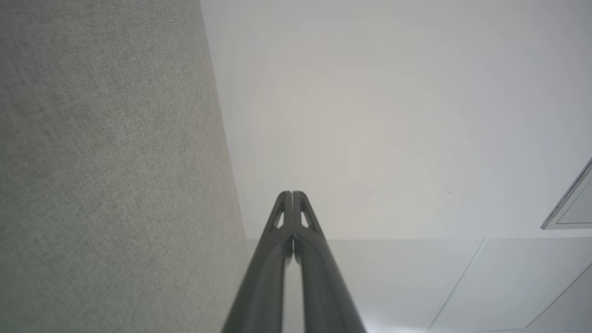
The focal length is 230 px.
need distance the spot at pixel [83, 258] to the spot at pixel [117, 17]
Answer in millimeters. That's roughly 168 millimeters.
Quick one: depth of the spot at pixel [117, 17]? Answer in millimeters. The camera is 160 millimeters from the spot at pixel [117, 17].
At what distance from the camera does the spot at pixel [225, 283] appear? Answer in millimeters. That's 387 millimeters.
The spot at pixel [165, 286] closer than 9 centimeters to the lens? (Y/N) N
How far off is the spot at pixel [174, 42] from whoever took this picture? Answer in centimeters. Roughly 23.7 centimeters.
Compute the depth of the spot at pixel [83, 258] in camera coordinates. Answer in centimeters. Around 13.6 centimeters.
